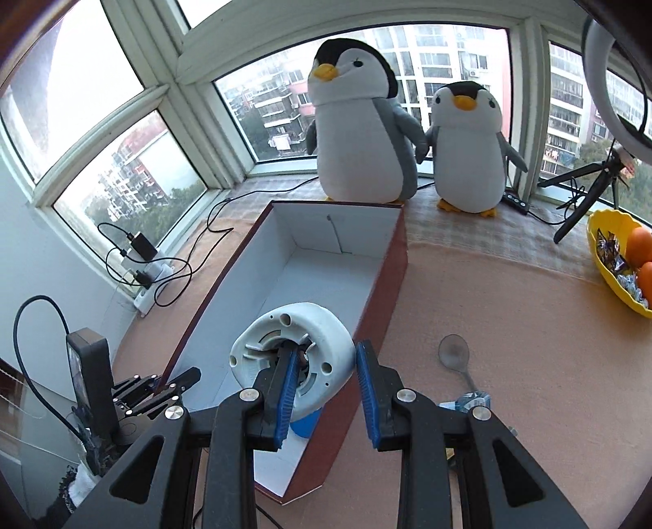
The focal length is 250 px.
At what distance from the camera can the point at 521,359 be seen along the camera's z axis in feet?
0.719

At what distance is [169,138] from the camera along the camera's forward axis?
490 millimetres

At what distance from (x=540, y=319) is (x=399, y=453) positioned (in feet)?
0.778

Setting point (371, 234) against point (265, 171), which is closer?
point (371, 234)

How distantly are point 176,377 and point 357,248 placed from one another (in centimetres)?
29.6

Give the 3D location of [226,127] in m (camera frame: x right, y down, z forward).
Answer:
(-0.263, -0.406, 0.528)

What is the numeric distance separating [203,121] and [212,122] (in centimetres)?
2.5

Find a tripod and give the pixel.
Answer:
(594, 189)

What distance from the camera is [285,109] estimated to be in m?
0.474

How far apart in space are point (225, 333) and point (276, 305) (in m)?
0.088

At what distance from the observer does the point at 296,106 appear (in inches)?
17.98

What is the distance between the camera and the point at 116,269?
423mm

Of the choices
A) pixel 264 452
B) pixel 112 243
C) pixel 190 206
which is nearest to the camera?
pixel 264 452

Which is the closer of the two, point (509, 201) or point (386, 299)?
point (386, 299)

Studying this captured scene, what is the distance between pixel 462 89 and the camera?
0.220m

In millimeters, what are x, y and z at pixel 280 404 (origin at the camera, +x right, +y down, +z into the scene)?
(-16, 41, 76)

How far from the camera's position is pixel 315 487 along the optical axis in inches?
7.55

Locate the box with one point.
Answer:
(391, 285)

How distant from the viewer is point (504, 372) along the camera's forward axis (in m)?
0.220

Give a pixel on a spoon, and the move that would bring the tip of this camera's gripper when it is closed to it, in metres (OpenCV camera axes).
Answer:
(454,352), offset (0.141, 0.041, 0.117)
